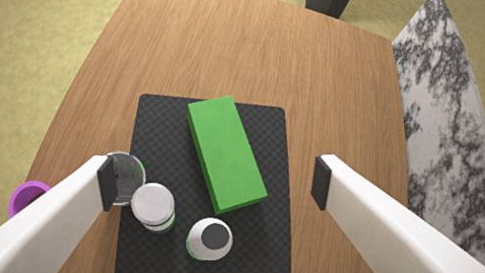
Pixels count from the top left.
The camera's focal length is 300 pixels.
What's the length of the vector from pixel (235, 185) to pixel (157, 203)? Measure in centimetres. 15.0 centimeters
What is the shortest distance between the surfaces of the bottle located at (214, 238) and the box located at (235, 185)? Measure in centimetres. 2.7 centimeters
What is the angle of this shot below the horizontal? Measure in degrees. 63°
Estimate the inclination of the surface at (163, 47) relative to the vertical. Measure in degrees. 90°
